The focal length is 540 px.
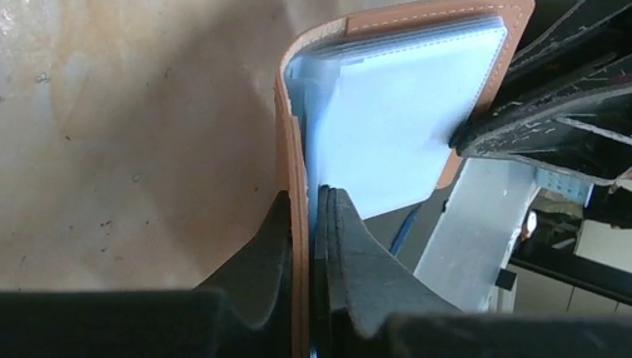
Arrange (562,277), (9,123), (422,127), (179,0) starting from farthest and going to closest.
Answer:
(562,277), (422,127), (179,0), (9,123)

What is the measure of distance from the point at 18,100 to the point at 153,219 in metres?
0.06

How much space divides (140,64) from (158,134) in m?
0.02

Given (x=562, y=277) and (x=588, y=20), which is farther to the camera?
(x=562, y=277)

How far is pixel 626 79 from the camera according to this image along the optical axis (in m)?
0.18

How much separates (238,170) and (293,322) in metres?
0.09

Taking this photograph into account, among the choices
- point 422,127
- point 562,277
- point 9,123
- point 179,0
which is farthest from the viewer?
point 562,277

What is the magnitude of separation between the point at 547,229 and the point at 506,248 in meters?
4.13

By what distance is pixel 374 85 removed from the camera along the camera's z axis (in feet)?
0.48

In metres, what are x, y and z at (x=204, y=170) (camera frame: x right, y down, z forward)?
(-0.034, -0.003, 0.168)

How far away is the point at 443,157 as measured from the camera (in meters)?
0.20

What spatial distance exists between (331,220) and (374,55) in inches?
1.84

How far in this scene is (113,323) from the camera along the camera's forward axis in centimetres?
3.4

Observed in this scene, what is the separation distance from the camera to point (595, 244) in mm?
4476

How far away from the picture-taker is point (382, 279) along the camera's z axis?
0.09 meters

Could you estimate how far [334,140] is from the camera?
15.2 centimetres

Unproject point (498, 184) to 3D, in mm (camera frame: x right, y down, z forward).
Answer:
(206, 6, 611)

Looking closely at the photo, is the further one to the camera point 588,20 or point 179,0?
point 588,20

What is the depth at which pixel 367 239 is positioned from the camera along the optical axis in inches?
4.42

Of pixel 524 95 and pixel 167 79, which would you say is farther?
pixel 524 95

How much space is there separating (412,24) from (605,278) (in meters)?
4.78

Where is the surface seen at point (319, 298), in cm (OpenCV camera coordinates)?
(0.1, 2.2, 10.4)

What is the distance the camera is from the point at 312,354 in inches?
3.94
